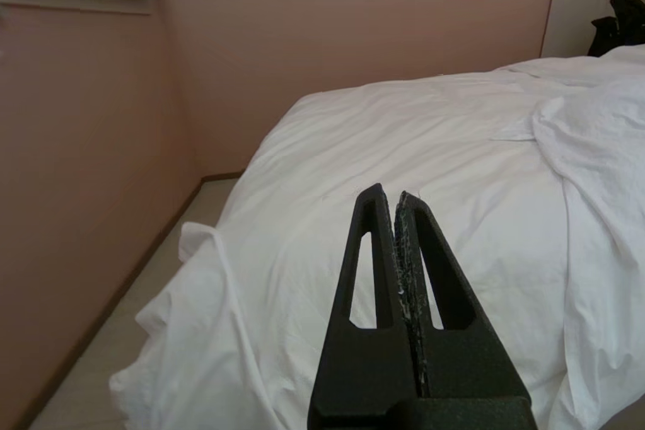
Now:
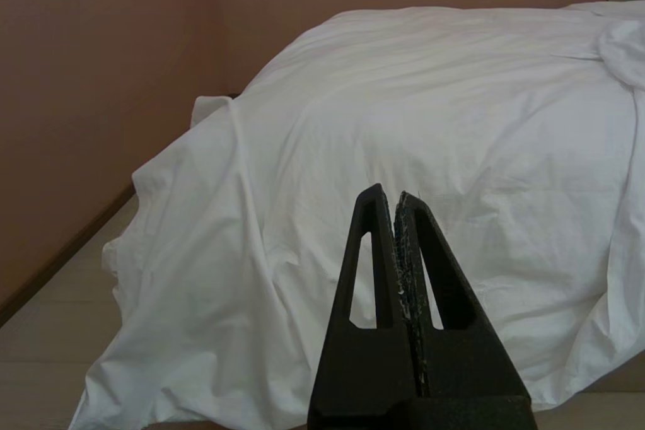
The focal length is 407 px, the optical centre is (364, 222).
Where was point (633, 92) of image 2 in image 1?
[563, 183]
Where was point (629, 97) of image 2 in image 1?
[559, 188]
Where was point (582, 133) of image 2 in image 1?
[524, 234]
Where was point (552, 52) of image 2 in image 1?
[493, 137]
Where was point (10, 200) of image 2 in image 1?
[5, 332]
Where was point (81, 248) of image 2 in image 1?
[76, 363]
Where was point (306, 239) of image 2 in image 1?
[299, 365]
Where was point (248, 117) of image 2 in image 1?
[235, 253]
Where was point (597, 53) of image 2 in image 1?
[532, 134]
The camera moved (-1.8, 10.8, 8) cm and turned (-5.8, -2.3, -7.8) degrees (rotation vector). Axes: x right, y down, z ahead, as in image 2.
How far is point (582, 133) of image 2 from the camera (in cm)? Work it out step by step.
In image 1: (524, 234)
Lens distortion: small
With the camera's turn undone = (524, 234) rotated by (5.8, 2.3, 7.8) degrees = (543, 216)
Disparity in y = 216 - 133 = 83 px
Pixels from centre = 216 - 222 = -6 px
Depth = (focal length · move down - pixels from centre · move ahead) / disparity = (407 · 10.8 - (-6) · 8) / 83 = (4395.6 - (-48)) / 83 = 4443.6 / 83 = 53.5 cm
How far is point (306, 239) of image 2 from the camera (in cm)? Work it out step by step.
In image 1: (299, 365)
Lens distortion: small
With the camera's turn undone = (299, 365) rotated by (5.8, 2.3, 7.8) degrees = (302, 311)
Disparity in y = 311 - 239 = 72 px
Pixels from centre = 311 - 222 = 89 px
Depth = (focal length · move down - pixels from centre · move ahead) / disparity = (407 · 10.8 - 89 · 8) / 72 = (4395.6 - 712) / 72 = 3683.6 / 72 = 51.2 cm
